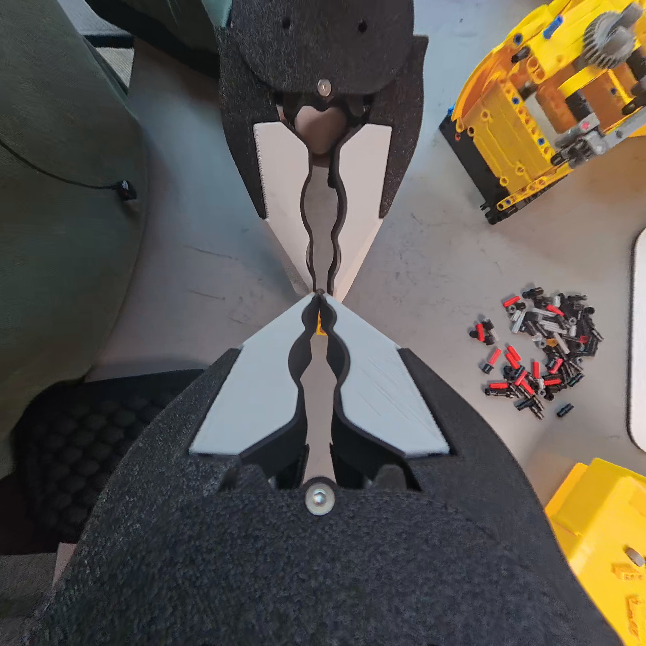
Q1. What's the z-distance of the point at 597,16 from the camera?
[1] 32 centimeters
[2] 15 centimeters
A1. [2] 15 centimeters

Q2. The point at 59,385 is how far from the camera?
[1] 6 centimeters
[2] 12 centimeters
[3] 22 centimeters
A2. [3] 22 centimeters

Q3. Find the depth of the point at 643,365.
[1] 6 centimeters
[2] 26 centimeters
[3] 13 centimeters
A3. [2] 26 centimeters

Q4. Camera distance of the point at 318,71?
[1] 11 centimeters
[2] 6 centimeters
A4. [1] 11 centimeters

